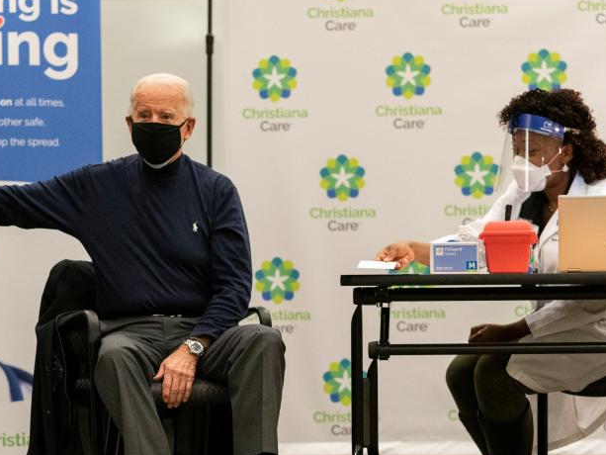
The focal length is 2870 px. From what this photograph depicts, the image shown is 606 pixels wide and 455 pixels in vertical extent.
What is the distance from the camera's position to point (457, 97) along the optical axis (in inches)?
426

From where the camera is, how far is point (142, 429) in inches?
274

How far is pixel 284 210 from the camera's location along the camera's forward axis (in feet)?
35.0

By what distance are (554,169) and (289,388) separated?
2.94 m

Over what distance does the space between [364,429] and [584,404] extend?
96 cm

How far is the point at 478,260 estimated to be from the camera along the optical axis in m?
7.09

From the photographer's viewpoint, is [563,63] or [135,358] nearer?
[135,358]

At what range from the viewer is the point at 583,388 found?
779cm

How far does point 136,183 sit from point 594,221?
139 cm

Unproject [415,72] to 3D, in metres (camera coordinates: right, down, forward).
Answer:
(0.42, -0.58, 10.80)

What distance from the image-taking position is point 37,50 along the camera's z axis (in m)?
9.19

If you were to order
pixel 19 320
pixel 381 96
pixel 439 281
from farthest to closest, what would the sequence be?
pixel 381 96 > pixel 19 320 > pixel 439 281

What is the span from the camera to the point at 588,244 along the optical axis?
6.89m

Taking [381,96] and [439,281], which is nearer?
[439,281]

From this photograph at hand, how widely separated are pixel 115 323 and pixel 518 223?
1.16 m

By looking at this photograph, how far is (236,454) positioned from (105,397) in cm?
35

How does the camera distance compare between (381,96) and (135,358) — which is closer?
(135,358)

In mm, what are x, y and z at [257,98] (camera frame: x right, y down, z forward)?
(-169, -480, 10684)

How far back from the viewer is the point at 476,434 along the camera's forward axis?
823 centimetres

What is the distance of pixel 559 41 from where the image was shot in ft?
35.5

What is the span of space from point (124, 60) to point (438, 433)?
268 centimetres

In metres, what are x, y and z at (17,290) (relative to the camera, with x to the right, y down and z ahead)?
(-0.91, 0.20, 9.17)

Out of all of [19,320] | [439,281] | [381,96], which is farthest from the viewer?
[381,96]
